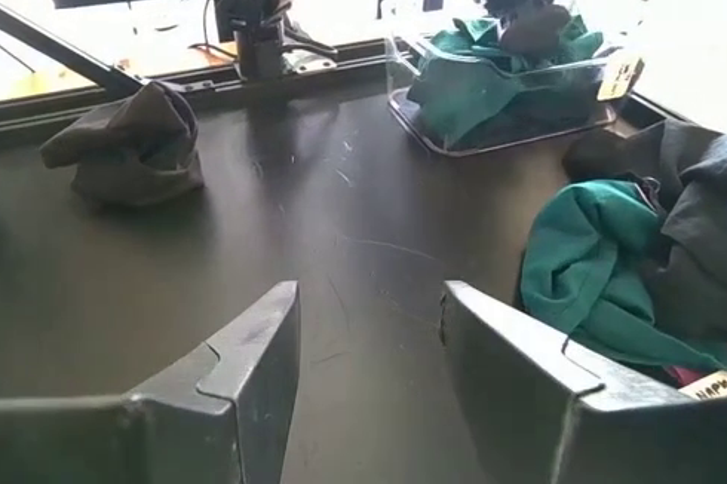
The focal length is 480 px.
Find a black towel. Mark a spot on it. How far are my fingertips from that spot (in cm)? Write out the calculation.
Where the fingertips would meet: pixel (377, 300), depth ≈ 10.9 cm
Black towel: pixel (129, 143), depth ≈ 38.7 cm
Ahead = object depth - fingertip depth = 38.7 - 10.9 = 27.8 cm
Right of the fingertips ≈ -17.3 cm
Down from the fingertips ≈ -7.9 cm
Distance = sqrt(ahead^2 + right^2 + down^2) = sqrt(27.8^2 + (-17.3)^2 + (-7.9)^2) = 33.7 cm
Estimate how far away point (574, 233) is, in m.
0.34
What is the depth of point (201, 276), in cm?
36.2
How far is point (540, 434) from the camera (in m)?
0.07
